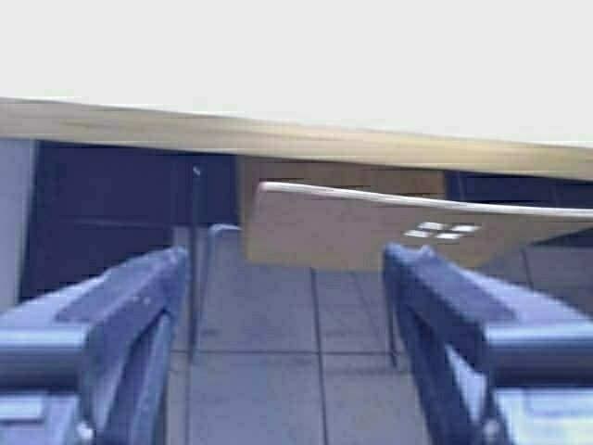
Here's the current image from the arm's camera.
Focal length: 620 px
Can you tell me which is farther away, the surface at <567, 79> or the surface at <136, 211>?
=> the surface at <136, 211>
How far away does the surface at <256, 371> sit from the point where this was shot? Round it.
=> 1.2 m
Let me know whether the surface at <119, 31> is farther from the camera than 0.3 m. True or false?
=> true
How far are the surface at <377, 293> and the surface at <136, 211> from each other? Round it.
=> 0.6 m
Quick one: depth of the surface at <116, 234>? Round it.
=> 1.3 m
